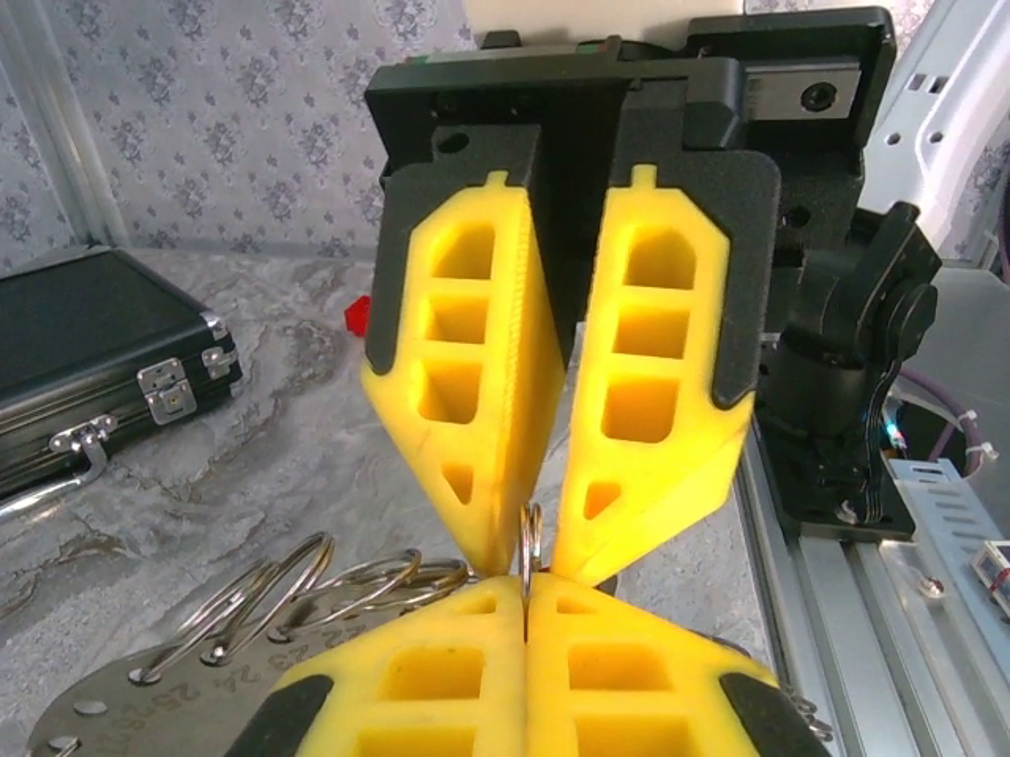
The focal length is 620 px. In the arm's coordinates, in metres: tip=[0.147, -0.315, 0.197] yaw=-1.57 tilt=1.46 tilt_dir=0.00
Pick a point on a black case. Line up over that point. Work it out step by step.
Black case: pixel (114, 355)
Where the gripper would land: below the picture
Gap right in the picture ≈ -0.248 m
Gap up in the picture ≈ 0.261 m
Picture right, in the arm's axes = (cos(yaw), sin(yaw)) = (cos(-1.57), sin(-1.57)) = (0.001, -1.000)
Picture up, in the arm's axes = (-sin(yaw), cos(yaw)) = (1.000, 0.001)
Move = gap right × picture right + gap up × picture up = -0.248 × (0.001, -1.000) + 0.261 × (1.000, 0.001) = (0.261, 0.248) m
New position = tip + move = (0.147, -0.315) + (0.261, 0.248) = (0.408, -0.067) m
Length of the move = √(0.261² + 0.248²) = 0.360 m
Lined up before moving (within 0.02 m)? 0.360 ≥ 0.02, so no
